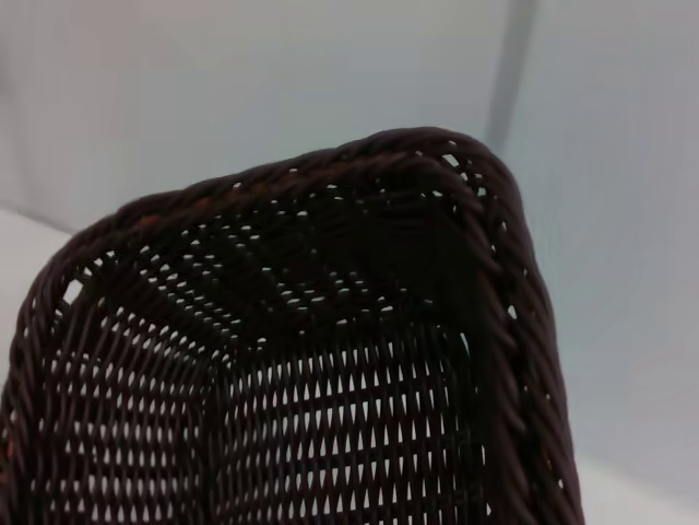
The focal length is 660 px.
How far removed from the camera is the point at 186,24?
440 mm

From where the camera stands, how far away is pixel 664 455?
420 mm

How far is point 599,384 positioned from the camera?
42.0 centimetres

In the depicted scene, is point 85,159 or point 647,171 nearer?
point 647,171

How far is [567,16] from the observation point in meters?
0.319

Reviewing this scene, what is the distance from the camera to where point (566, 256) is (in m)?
0.391

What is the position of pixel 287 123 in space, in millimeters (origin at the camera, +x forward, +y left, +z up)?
(441, 46, 94)

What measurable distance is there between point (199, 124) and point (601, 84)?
0.278m

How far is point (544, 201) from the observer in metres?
0.381

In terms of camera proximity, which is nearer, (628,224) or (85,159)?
(628,224)

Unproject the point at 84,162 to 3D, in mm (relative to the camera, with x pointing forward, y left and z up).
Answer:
(560, 229, 85)

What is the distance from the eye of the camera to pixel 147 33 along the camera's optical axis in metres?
0.459

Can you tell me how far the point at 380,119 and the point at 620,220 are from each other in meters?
0.151

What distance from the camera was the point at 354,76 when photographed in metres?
0.400

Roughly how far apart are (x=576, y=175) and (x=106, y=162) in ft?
1.229

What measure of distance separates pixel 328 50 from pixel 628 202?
0.635 ft

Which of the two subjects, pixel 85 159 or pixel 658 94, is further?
pixel 85 159

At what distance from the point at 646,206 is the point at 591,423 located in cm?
15.6

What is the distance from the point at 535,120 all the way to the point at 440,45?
0.066 m

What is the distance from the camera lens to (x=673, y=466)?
0.421m

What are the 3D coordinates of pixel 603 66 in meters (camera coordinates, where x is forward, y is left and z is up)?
(0.326, -0.120, 0.096)
